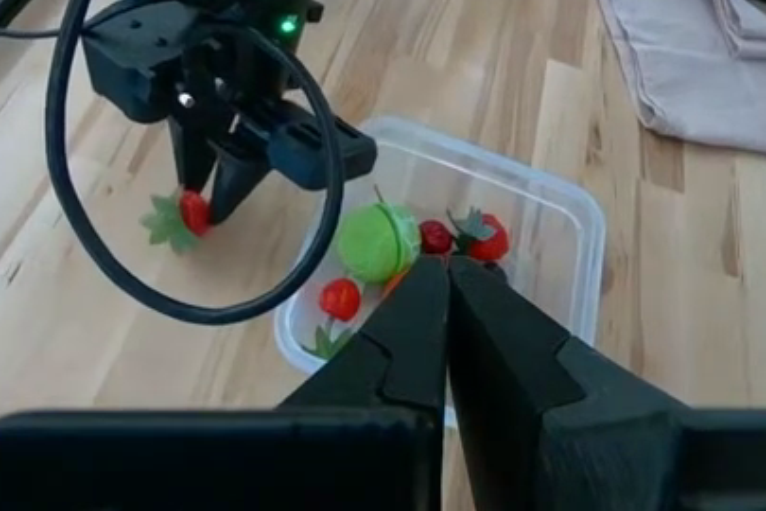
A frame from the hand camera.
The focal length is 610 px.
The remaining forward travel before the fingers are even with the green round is 25.7 cm.
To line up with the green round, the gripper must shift left.
